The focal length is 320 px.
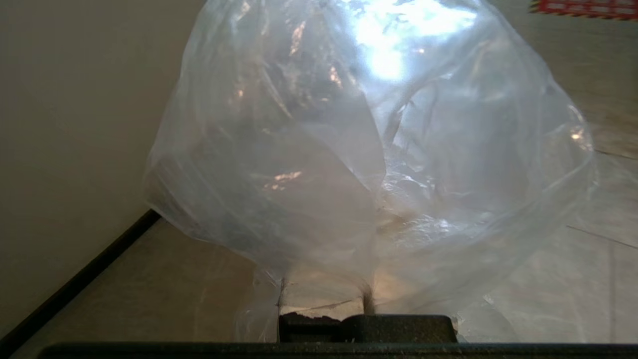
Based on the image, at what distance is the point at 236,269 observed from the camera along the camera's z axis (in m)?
0.848

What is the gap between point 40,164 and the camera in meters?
0.553

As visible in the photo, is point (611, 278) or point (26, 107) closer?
point (26, 107)

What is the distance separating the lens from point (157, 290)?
2.734ft

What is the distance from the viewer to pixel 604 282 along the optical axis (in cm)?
69.6

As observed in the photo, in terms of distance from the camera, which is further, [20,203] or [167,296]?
[167,296]

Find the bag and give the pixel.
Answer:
(369, 149)

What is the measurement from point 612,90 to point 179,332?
5.149 ft

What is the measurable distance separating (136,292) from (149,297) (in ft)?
0.149

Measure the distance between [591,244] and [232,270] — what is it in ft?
2.916

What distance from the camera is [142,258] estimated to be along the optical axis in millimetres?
888

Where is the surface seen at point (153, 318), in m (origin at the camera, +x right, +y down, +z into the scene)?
(-0.410, 0.336, 0.785)

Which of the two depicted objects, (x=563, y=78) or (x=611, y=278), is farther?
(x=563, y=78)

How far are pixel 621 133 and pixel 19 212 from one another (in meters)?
1.613

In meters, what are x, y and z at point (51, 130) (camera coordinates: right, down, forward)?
(-0.445, -0.083, 0.528)

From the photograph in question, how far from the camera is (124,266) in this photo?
0.881 meters

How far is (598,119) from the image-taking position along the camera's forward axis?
1087 mm

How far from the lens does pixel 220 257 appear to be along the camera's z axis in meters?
0.877
